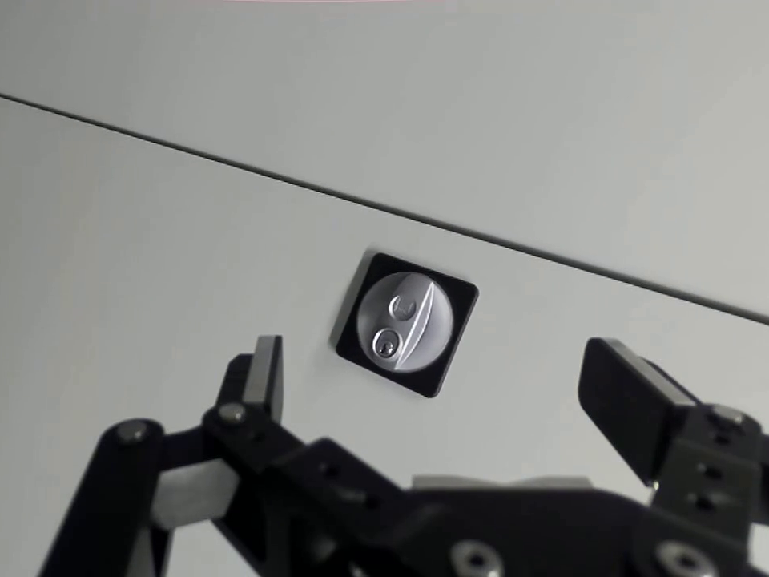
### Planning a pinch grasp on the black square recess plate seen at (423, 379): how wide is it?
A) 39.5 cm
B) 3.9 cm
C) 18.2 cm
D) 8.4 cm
D) 8.4 cm

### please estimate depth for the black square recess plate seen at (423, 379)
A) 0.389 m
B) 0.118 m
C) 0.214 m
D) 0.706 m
A) 0.389 m

